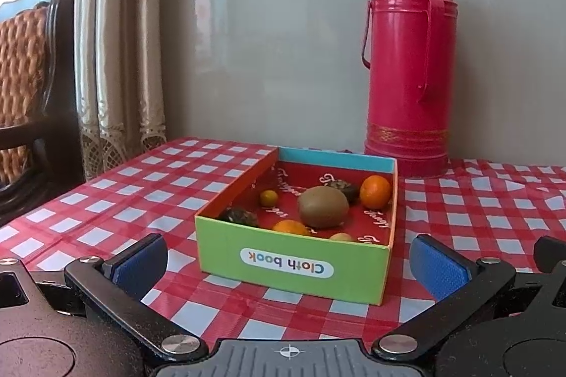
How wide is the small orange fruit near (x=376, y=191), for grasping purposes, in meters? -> 0.040
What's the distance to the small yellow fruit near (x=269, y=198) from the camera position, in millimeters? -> 452
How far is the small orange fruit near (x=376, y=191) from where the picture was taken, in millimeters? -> 440
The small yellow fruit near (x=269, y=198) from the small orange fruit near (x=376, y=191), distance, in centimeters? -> 13.2
